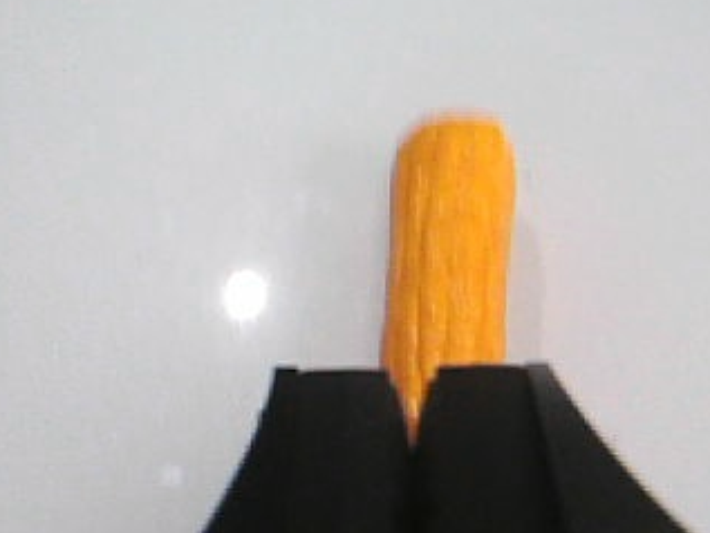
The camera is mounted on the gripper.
Prompt: Which lies at the greater depth: point column 404, row 500 or point column 350, row 164?
Response: point column 350, row 164

Prompt: distance from camera to point column 708, row 287, in centimetres? Just the number.
Response: 38.3

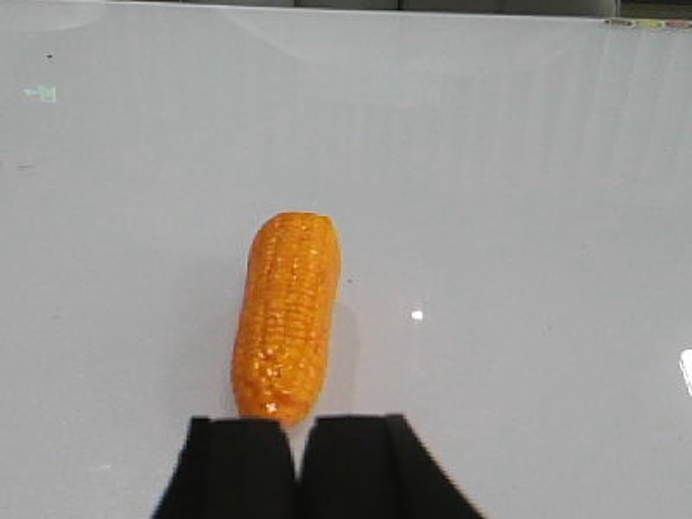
Prompt: Which lies at the greater depth: point column 646, row 194 or point column 52, row 486?
Response: point column 646, row 194

Prompt: distance from camera to point column 38, row 175, in centimetres? Just the number.
Response: 53.1

